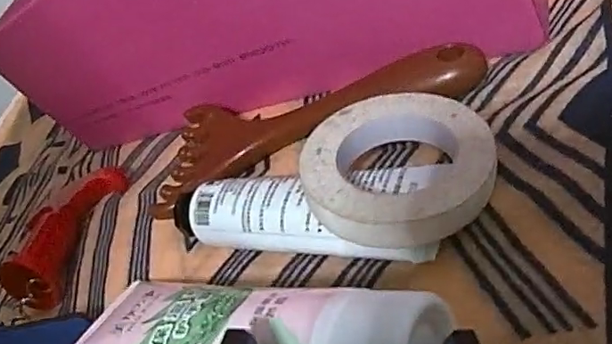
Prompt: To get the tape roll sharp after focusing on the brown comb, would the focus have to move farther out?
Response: No

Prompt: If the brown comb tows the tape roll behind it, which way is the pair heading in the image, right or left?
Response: Left

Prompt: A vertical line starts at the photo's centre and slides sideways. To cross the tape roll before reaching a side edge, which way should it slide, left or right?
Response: Right

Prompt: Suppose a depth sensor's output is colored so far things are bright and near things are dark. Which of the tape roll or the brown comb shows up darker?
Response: The tape roll

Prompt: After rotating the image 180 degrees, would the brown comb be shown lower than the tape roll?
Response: Yes

